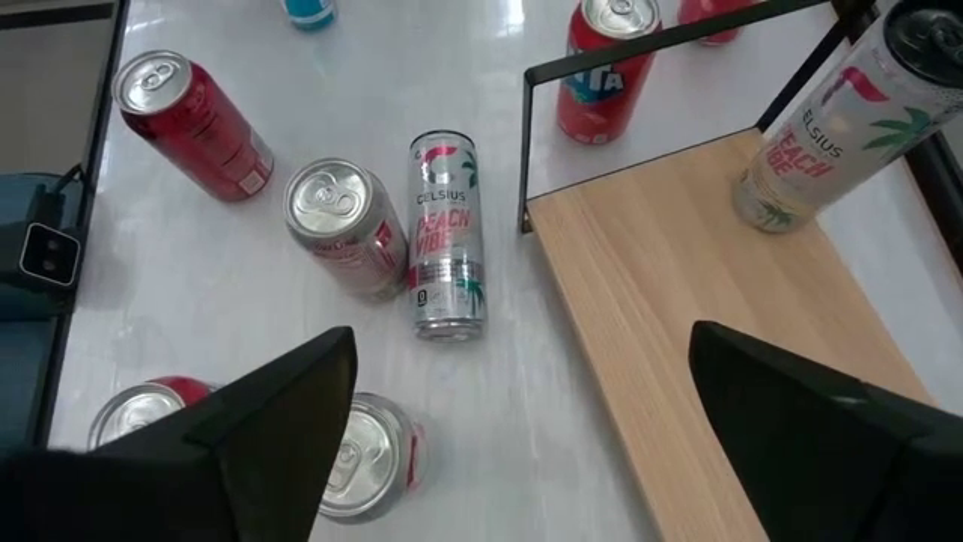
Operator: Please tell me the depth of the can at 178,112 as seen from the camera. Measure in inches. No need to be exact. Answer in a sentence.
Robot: Looking through the camera, the can at 178,112 is about 13 inches away.
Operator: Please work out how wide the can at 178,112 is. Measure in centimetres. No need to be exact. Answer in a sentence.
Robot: The estimated width of the can at 178,112 is 6 centimetres.
